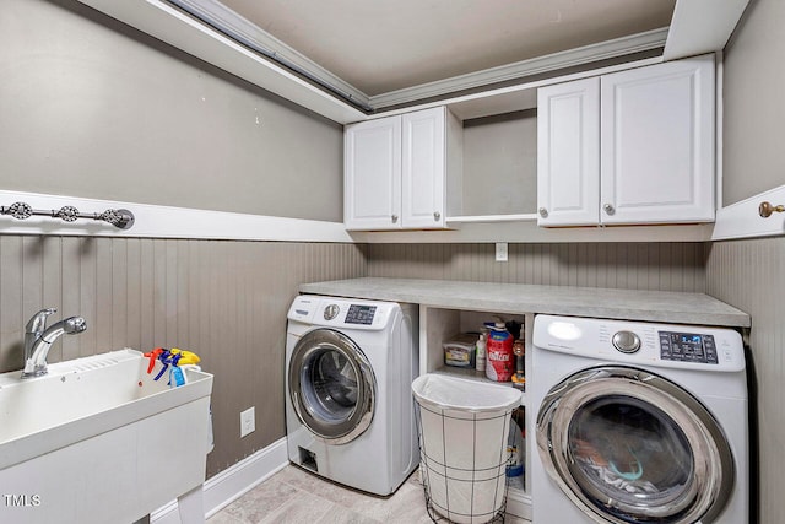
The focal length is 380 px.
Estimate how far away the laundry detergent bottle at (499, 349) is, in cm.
190.6
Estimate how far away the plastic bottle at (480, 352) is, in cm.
206.4
